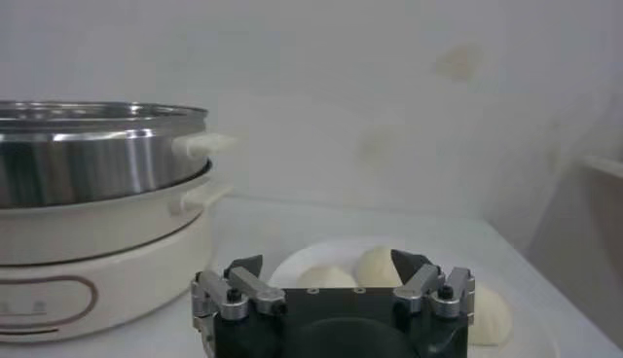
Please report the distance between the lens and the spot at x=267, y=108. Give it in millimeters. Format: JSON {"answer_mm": 690}
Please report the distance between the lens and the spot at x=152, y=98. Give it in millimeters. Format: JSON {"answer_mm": 723}
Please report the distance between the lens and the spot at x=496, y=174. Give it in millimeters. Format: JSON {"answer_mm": 686}
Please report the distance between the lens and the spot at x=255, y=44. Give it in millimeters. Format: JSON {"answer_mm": 667}
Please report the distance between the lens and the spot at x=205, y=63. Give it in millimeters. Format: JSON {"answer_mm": 691}
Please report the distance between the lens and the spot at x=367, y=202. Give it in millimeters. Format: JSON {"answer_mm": 730}
